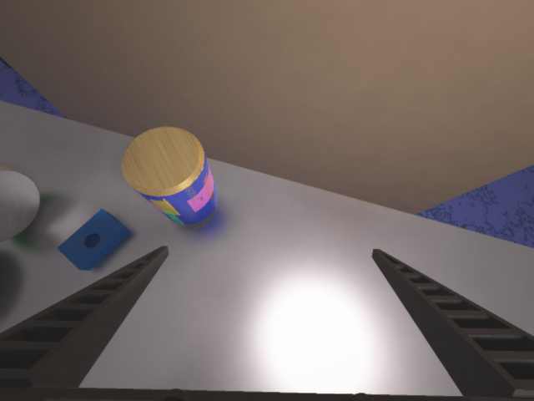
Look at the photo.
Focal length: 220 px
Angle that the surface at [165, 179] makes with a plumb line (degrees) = 90
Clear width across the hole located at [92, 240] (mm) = 17
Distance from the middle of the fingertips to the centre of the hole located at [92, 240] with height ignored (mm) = 196
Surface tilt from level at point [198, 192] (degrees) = 90
